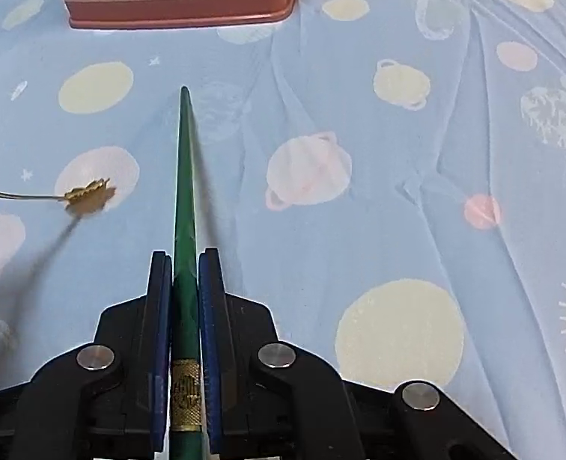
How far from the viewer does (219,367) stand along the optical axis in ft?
0.274

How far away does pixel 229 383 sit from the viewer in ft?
0.266

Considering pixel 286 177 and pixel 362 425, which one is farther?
pixel 286 177

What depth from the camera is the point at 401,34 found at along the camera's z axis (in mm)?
280

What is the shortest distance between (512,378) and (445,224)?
0.076 meters

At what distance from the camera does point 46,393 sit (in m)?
0.068

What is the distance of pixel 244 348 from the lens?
0.297 feet

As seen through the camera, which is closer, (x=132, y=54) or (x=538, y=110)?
(x=538, y=110)

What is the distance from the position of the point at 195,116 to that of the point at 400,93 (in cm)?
11.8

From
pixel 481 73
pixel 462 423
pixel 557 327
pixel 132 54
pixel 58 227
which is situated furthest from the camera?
pixel 132 54

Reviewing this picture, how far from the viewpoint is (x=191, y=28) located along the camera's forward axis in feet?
1.004

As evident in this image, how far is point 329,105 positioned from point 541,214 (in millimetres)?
129

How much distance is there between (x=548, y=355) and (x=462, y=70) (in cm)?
17.2

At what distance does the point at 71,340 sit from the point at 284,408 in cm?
14.1

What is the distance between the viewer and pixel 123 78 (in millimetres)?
280

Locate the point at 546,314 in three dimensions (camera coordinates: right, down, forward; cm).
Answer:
(11.5, 4.0, 17.6)

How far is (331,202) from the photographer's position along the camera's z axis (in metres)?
0.216

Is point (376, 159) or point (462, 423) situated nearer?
point (462, 423)

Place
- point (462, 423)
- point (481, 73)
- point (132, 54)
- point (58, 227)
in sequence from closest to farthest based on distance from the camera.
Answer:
point (462, 423), point (58, 227), point (481, 73), point (132, 54)

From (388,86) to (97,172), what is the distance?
0.171 metres

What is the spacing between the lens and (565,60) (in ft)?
0.841

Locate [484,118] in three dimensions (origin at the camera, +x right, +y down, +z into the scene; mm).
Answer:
(114, -56, 235)

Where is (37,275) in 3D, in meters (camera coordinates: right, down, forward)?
(-0.117, 0.026, 0.204)
